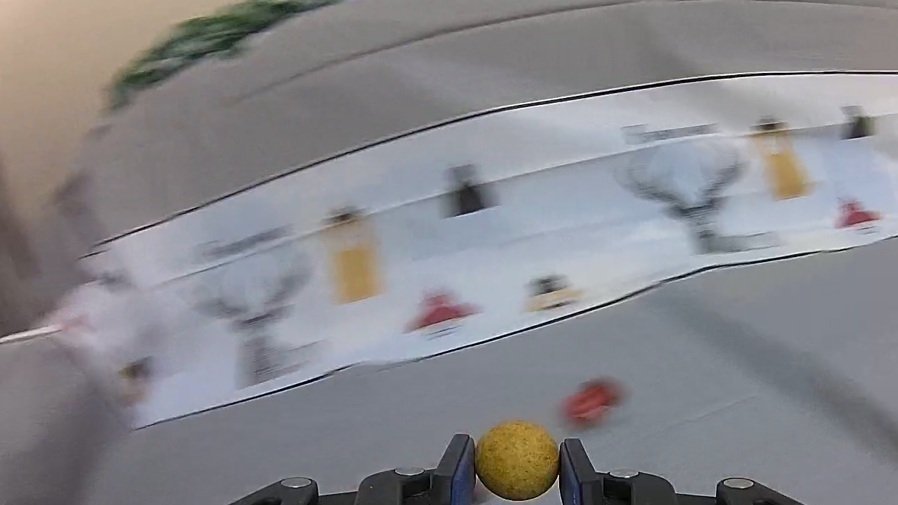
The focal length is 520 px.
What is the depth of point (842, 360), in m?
0.411
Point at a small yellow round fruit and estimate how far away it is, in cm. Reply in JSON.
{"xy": [517, 453], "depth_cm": 12.9}
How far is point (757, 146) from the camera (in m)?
0.657
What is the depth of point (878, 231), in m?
0.604
